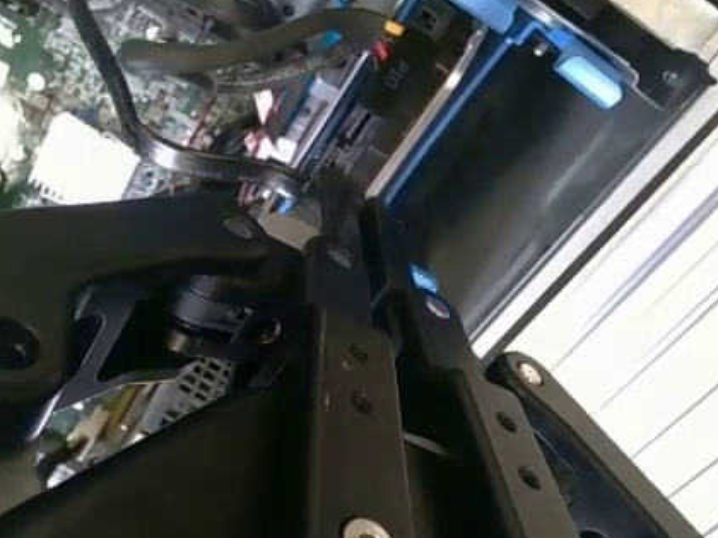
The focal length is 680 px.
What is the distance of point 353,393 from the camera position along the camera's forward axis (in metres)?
0.087

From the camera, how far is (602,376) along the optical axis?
1.272 ft

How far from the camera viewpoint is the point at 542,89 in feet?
0.867

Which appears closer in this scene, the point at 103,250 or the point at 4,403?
the point at 4,403

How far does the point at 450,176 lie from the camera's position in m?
0.316

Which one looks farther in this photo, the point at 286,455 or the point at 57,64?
the point at 57,64

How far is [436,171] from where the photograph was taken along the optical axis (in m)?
0.321

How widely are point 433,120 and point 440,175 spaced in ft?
0.452

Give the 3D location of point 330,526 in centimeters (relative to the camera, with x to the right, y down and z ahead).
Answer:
(-0.3, 2.5, 6.6)

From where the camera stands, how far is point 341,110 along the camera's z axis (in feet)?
0.584

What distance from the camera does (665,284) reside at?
1.171ft

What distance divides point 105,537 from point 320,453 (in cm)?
2.3

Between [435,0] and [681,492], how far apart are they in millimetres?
369

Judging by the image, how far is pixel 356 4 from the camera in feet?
0.679

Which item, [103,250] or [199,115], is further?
[199,115]

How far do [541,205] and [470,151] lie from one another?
0.112 metres

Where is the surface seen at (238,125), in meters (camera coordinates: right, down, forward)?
(-0.057, -0.068, 0.314)
